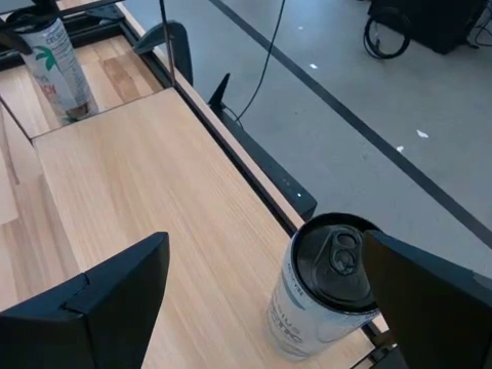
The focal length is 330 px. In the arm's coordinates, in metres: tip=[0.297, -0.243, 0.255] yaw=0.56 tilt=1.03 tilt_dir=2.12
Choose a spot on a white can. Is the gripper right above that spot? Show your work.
White can: pixel (323, 287)
Where the gripper would land: (246, 365)
Error right in the image ≈ 0.031 m
Error up in the image ≈ 0.006 m
Image right, in the arm's axes = (cos(yaw), sin(yaw)) = (cos(0.56), sin(0.56)) = (0.847, 0.531)
Image up, in the arm's axes = (-sin(yaw), cos(yaw)) = (-0.531, 0.847)
Move = error right × image right + error up × image up = 0.031 × (0.847, 0.531) + 0.006 × (-0.531, 0.847) = (0.023, 0.022) m
Target = tip + move = (0.297, -0.243) + (0.023, 0.022) = (0.320, -0.221) m
Distance to move = √(0.023² + 0.022²) = 0.032 m
Lined up (within 0.02 m)? 0.032 ≥ 0.02, so no
